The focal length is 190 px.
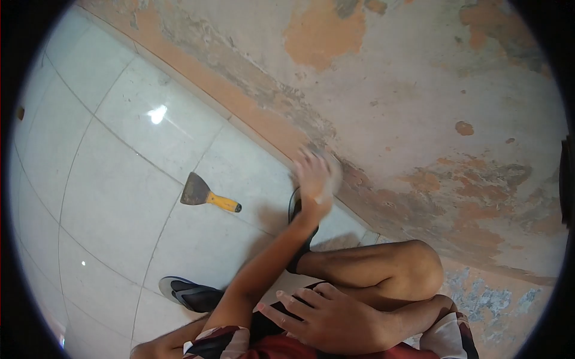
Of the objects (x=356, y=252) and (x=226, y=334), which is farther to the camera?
(x=356, y=252)

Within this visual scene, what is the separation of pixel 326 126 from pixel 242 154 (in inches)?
12.94

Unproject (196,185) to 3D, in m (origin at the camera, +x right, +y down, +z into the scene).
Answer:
(-0.270, 0.009, 0.471)

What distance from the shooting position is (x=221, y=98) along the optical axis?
1.193 feet

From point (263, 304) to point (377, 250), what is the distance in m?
0.281

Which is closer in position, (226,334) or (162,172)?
(226,334)

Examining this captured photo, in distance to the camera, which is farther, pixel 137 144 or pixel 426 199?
pixel 137 144

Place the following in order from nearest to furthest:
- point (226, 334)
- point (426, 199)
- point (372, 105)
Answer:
point (372, 105) → point (226, 334) → point (426, 199)

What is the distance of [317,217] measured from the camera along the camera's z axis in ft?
1.400

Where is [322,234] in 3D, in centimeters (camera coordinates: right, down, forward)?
(12.0, 20.7, 70.9)

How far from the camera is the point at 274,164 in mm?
578

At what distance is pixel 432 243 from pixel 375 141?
43.7 cm

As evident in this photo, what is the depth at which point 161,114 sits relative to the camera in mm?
386

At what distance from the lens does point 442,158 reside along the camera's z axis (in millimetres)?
164

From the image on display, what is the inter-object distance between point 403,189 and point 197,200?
505 millimetres

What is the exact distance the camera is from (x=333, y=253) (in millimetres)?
483

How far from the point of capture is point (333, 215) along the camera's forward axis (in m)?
0.727

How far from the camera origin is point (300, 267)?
53.9cm

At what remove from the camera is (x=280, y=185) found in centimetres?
60.2

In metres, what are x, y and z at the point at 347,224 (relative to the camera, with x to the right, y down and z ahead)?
(0.241, 0.186, 0.772)

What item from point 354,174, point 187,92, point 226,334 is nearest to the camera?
point 226,334

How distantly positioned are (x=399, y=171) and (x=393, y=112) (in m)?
0.121

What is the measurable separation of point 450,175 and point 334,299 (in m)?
0.227
